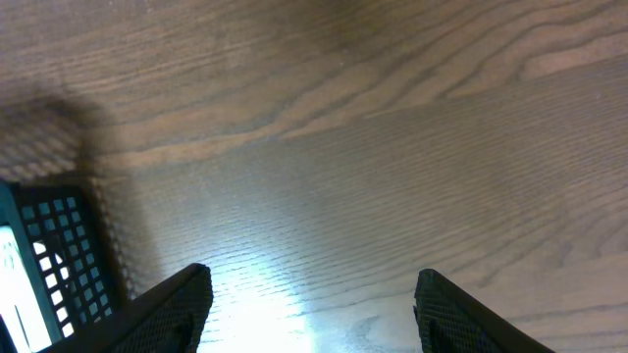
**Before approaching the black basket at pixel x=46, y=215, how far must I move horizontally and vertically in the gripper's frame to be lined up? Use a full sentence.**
The alignment correction needed for the black basket at pixel x=46, y=215 in the end effector's frame is 7.5 inches left and 1.9 inches down.

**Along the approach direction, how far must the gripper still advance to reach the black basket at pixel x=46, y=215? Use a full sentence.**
Depth-wise, along the approach, the black basket at pixel x=46, y=215 lies in front of the fingers by 4.7 inches.

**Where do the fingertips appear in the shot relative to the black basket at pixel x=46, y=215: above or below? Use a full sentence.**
The fingertips appear below the black basket at pixel x=46, y=215 in the shot.

